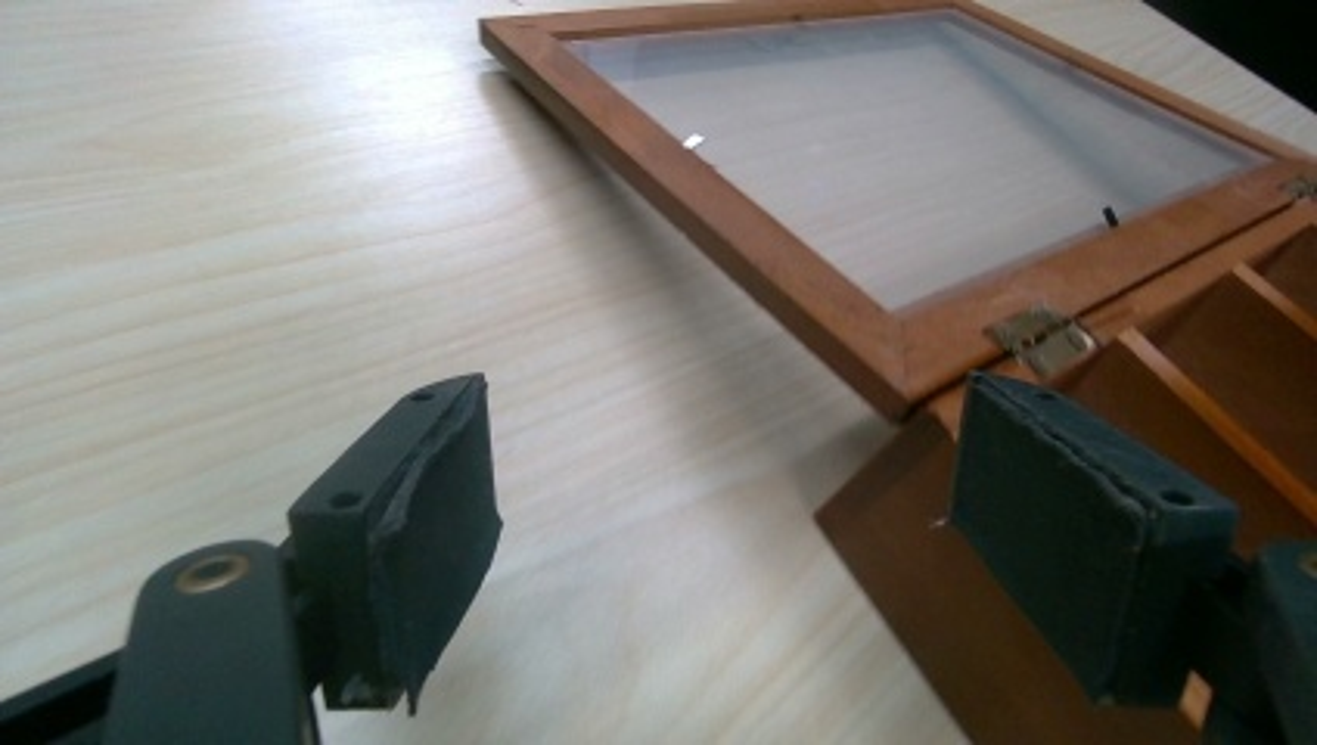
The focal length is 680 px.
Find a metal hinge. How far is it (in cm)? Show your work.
Pixel: (1039, 333)
Edges: (1019, 314), (1070, 365)
Size in pixels = √((1070 − 1019)² + (365 − 314)²) = 72 px
Actual size ≈ 1.6 cm
Distance = focal length × actual size / size in pixels = 680 × 1.6 / 72 = 15.1 cm
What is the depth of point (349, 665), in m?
0.06
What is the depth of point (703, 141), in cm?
21.9
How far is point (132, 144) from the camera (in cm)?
17.7
